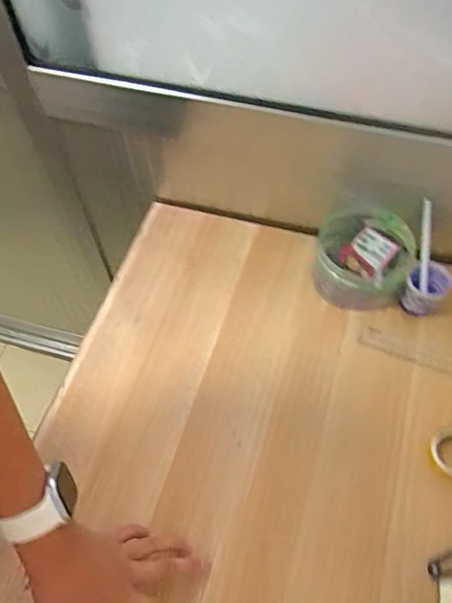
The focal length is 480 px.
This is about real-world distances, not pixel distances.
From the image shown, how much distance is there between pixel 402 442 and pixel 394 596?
15.3cm

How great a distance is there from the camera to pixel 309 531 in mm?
472

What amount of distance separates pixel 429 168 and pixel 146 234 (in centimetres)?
37.8

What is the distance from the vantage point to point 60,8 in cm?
54.9

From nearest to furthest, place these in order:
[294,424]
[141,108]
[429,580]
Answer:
[429,580]
[294,424]
[141,108]

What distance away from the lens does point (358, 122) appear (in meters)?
0.545

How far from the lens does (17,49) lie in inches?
23.29

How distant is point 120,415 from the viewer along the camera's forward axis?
1.821ft

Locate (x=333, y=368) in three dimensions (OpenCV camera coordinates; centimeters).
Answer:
(12.9, 8.1, 57.5)

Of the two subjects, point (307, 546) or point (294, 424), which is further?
point (294, 424)

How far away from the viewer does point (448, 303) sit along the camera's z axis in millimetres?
627

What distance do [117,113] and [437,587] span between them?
641 millimetres

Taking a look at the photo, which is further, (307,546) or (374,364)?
(374,364)

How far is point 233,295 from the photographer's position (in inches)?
25.38

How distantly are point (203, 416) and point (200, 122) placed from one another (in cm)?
35.0

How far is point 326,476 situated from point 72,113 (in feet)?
1.791

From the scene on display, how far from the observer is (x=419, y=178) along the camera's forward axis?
59.5 centimetres

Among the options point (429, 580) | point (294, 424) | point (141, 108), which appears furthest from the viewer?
point (141, 108)

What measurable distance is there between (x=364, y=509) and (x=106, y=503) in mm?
270

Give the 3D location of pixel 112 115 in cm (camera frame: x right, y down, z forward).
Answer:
(-14.3, -23.2, 63.6)

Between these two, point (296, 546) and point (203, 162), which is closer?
point (296, 546)

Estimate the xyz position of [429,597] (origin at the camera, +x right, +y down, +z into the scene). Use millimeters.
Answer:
(195, 283, 434)

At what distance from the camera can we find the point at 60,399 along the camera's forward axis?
566mm
